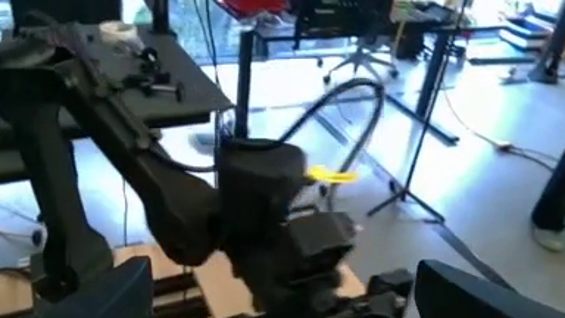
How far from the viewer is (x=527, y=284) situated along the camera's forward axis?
84.45 inches

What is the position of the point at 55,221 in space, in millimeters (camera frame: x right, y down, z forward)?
(-268, 73, 540)

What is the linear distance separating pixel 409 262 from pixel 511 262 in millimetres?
501

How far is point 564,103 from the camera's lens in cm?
404.9

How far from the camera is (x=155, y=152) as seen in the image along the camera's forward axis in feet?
1.452

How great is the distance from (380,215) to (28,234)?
1.691 m

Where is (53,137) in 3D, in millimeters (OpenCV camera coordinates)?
(-250, -23, 506)

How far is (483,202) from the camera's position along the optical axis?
2.696m

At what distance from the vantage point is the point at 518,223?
2.550m

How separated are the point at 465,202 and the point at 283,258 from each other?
8.309 feet

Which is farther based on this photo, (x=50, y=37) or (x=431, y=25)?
(x=431, y=25)

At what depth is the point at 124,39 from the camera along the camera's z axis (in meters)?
1.275

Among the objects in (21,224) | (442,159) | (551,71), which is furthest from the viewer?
(551,71)

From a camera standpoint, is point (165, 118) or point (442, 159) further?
point (442, 159)

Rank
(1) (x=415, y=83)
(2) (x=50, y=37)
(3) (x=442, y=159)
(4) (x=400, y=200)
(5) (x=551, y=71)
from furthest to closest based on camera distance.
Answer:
(5) (x=551, y=71) > (1) (x=415, y=83) > (3) (x=442, y=159) > (4) (x=400, y=200) > (2) (x=50, y=37)

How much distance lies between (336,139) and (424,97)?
71.0 centimetres

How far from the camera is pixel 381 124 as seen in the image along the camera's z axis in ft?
11.283

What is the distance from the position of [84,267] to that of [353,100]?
3.251 meters

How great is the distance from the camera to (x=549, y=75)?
4508 mm

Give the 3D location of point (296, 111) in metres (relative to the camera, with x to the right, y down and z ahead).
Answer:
(0.092, -0.328, 3.379)

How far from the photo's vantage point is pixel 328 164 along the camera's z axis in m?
2.833
